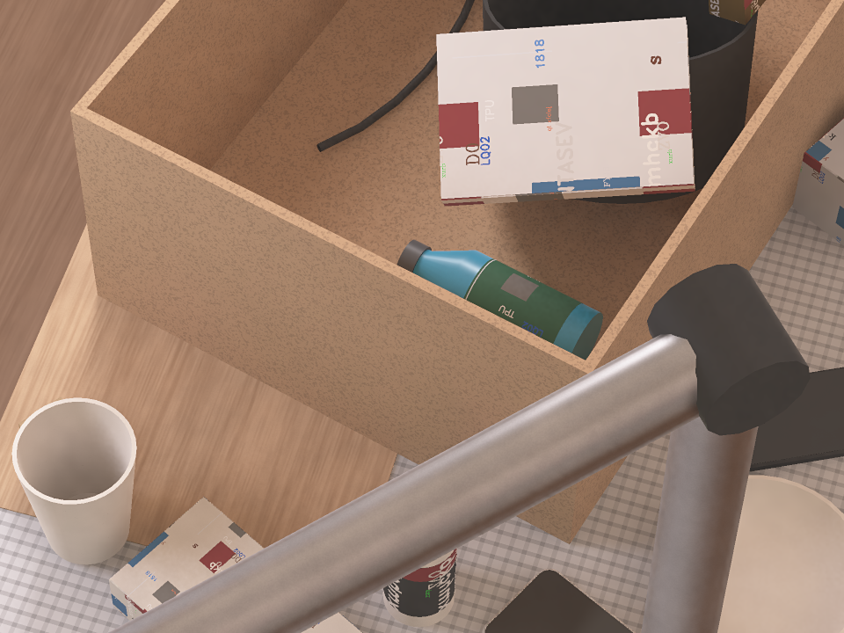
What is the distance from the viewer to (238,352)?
1965mm

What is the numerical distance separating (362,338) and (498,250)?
0.226 meters

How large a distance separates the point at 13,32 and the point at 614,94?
1.376m

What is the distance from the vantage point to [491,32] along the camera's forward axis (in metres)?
1.903

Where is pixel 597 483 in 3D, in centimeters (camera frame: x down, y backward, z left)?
(11.6, -189.9, -12.2)

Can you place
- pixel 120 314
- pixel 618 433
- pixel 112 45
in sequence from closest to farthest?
pixel 618 433
pixel 120 314
pixel 112 45

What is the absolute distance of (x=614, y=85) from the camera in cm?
188.3

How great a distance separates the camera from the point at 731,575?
6.214ft

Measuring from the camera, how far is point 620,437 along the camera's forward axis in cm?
125.0

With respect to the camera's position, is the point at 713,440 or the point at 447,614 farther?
the point at 447,614

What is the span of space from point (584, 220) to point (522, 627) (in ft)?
1.146

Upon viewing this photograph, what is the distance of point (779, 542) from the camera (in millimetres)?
1909

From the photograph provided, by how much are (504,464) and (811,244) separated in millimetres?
859

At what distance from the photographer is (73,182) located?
299.4cm

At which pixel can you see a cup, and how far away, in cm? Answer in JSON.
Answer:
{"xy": [77, 469], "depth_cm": 189.9}

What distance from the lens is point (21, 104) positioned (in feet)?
10.017

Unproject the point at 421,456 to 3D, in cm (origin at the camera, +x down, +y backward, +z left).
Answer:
(9.9, -193.1, 0.0)

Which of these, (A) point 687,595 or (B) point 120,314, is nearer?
(A) point 687,595
